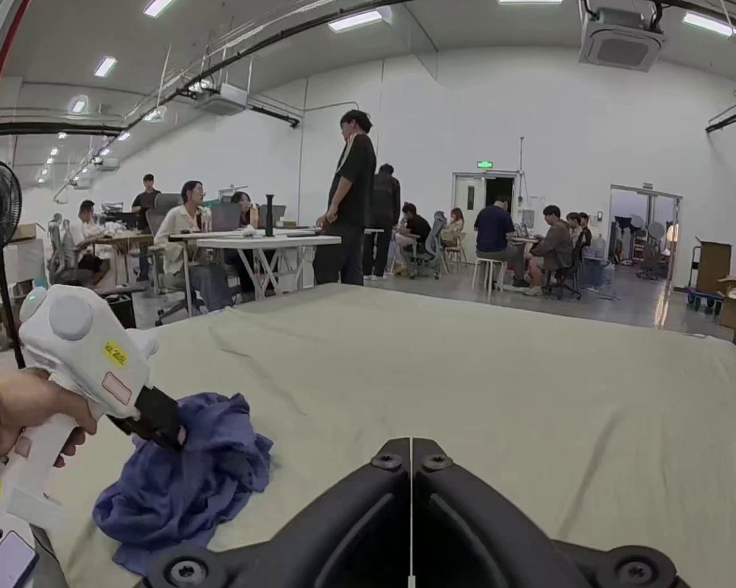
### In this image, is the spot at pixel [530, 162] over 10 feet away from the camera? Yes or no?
Yes.

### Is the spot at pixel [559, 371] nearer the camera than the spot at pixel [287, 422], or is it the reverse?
The spot at pixel [287, 422].

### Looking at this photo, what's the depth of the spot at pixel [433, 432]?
~1.5 feet.

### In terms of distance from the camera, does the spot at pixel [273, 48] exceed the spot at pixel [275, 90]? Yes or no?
No.

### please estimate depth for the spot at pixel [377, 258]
~14.6 feet.

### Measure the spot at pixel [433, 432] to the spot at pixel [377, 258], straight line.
~13.3 feet.

